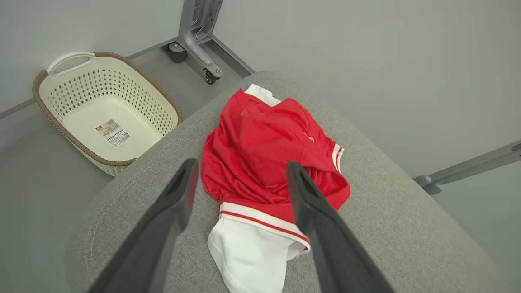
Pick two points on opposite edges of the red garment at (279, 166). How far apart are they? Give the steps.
Actual size ≈ 20.7 cm
Opposite edges: (207, 138), (349, 193)
Size in pixels = √((349 − 207)² + (193 − 138)²) = 152 px
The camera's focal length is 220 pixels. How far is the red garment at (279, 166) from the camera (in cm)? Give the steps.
Distance = focal length × actual size ÷ size in pixels = 220 × 20.7 ÷ 152 = 30.0 cm
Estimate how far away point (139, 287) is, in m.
0.055
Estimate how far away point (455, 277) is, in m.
0.349
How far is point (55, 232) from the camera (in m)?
0.493
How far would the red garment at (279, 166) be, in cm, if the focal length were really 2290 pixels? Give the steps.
Distance = focal length × actual size ÷ size in pixels = 2290 × 20.7 ÷ 152 = 311.9 cm
